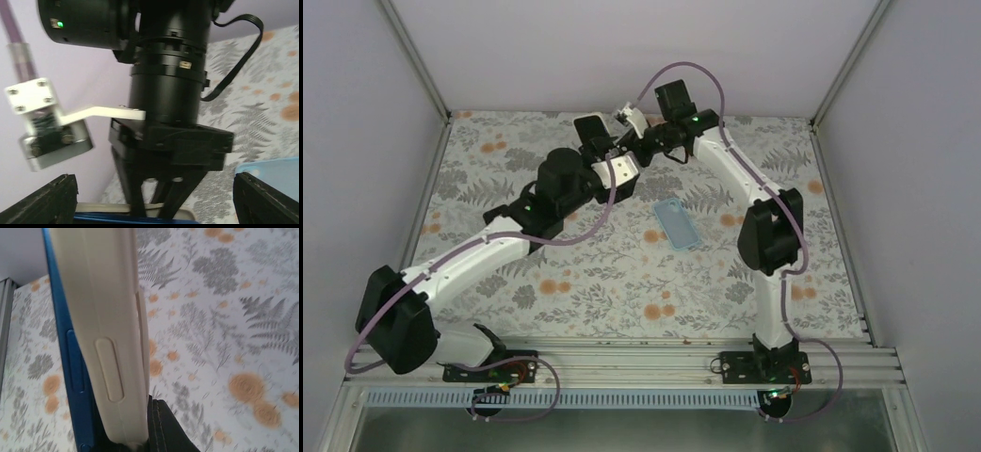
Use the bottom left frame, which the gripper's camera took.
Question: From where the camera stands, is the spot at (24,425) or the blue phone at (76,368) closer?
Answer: Pretty sure it's the blue phone at (76,368).

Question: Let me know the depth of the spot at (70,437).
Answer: That's 32.1 cm.

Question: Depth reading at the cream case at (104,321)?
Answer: About 3.8 cm from the camera.

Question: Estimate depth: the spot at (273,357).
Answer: The spot at (273,357) sits about 30.4 cm away.

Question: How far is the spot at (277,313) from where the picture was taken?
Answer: Roughly 33.6 cm.

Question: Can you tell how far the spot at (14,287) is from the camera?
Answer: It's about 61.4 cm away.

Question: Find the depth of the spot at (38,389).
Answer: Around 38.1 cm.

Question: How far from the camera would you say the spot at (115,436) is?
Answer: 6.2 cm from the camera.

